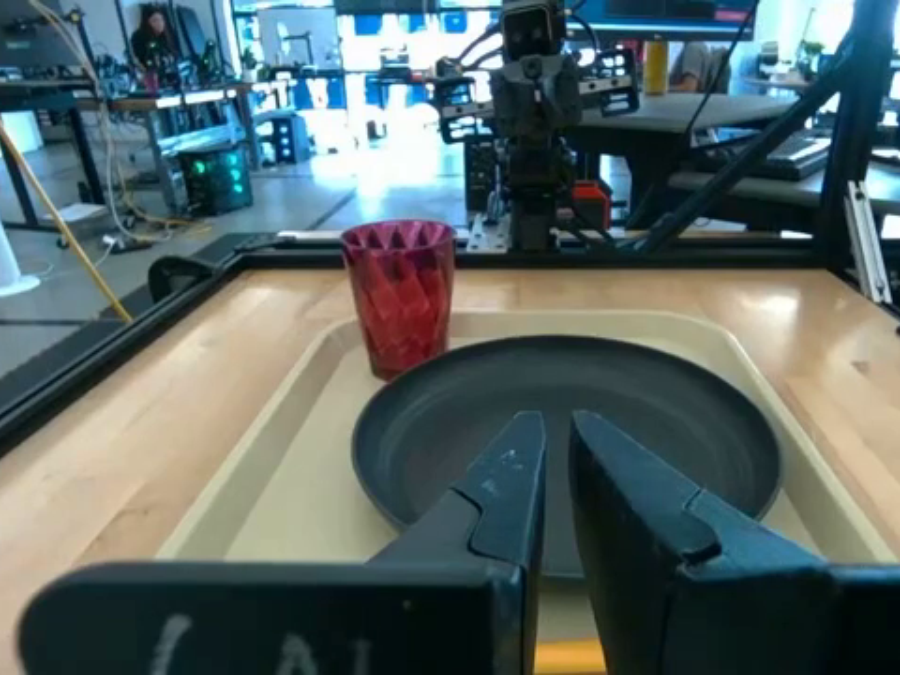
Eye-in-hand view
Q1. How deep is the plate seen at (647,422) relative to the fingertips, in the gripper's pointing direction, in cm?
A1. 26.7

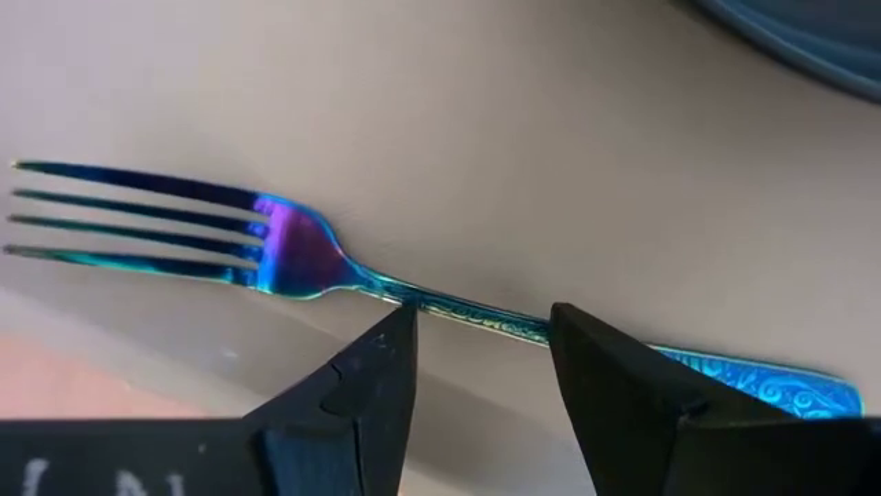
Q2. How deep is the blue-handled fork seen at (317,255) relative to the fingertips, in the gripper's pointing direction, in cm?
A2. 1.3

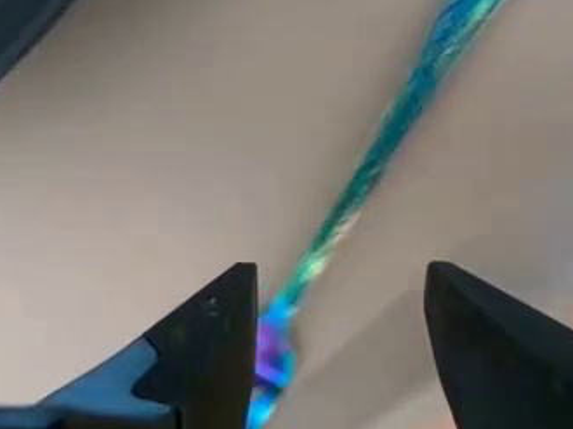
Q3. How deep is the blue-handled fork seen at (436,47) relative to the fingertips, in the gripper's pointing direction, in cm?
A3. 3.1

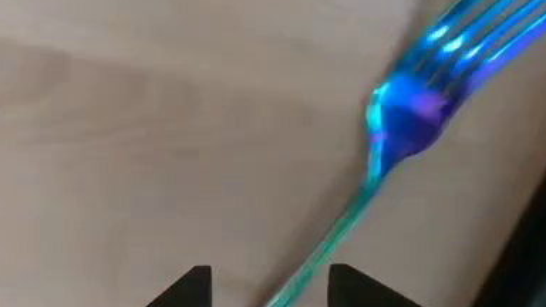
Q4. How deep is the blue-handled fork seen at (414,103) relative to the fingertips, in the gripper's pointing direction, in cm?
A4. 3.6

